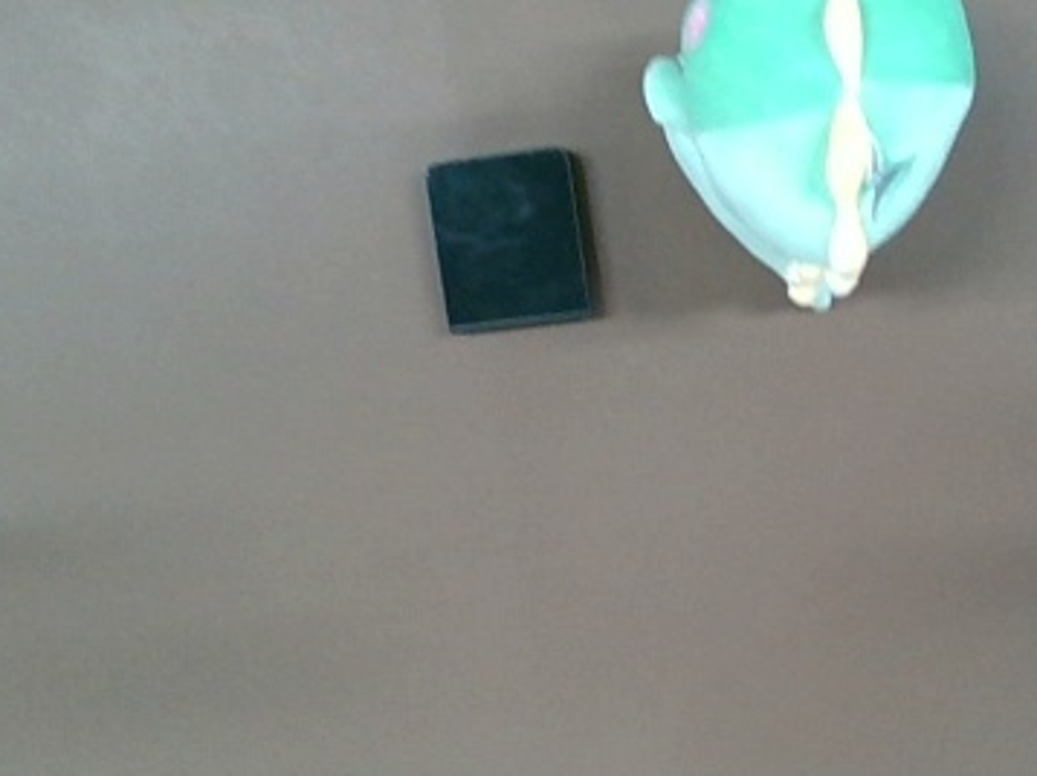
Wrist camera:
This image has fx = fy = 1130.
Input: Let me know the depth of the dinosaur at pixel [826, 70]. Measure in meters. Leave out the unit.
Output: 0.364
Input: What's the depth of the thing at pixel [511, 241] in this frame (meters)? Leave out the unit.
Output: 0.547
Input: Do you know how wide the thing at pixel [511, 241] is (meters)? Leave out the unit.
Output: 0.078
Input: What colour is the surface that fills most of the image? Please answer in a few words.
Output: Greyish brown
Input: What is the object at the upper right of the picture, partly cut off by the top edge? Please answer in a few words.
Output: A green and teal toy with a cream ridge
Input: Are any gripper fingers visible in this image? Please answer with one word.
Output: No
